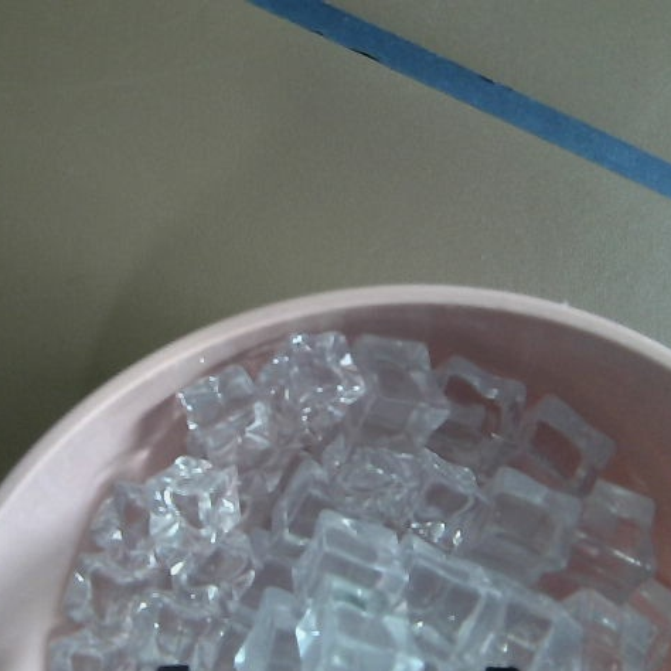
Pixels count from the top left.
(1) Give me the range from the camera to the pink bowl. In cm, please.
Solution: 14.2 centimeters.
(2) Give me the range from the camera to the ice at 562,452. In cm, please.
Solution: 17.7 centimeters.
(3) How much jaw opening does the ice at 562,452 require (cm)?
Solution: 2.5 centimeters.
